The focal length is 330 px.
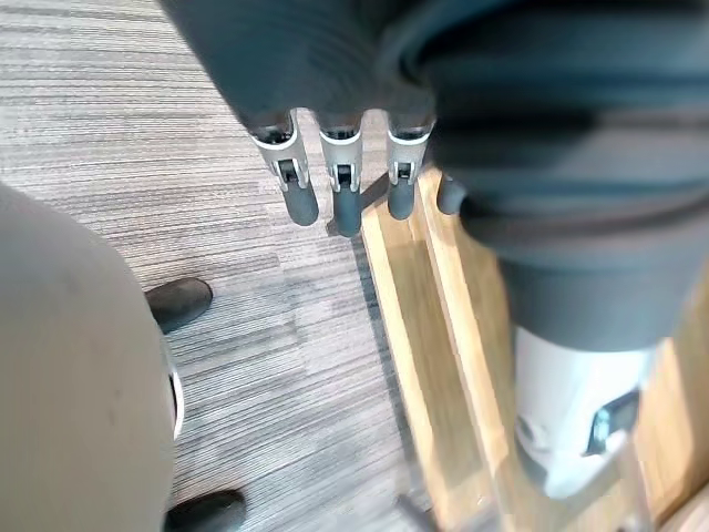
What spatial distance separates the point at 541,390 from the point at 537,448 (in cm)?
2.4

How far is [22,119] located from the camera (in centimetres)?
43.9

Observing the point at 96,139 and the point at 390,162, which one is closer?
the point at 390,162

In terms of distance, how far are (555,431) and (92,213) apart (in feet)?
1.911

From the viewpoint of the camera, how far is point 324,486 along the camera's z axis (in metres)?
0.563

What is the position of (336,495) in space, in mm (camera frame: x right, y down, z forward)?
(-48, 375, 570)

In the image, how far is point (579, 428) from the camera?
0.279 ft

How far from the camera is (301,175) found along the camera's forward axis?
0.144 m

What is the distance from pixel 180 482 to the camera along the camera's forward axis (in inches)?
18.96

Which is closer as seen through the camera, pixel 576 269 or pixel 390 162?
pixel 576 269

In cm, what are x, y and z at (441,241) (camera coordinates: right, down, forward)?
(8.6, -3.9, 37.2)

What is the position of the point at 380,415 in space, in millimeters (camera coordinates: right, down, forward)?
(30, 257, 617)

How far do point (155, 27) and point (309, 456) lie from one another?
0.725m

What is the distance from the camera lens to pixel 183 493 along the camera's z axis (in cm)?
48.2

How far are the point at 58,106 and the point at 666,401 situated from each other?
0.743 meters

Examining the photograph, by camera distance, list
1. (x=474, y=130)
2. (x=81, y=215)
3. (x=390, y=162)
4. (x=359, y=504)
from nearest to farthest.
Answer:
(x=474, y=130), (x=390, y=162), (x=81, y=215), (x=359, y=504)

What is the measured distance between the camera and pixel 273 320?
1.815ft

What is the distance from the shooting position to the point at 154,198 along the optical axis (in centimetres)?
49.8

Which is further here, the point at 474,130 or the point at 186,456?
the point at 186,456

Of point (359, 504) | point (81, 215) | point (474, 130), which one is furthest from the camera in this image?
point (359, 504)

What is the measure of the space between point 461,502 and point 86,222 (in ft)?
2.322

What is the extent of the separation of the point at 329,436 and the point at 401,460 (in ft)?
0.512

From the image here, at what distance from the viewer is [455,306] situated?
1.237ft
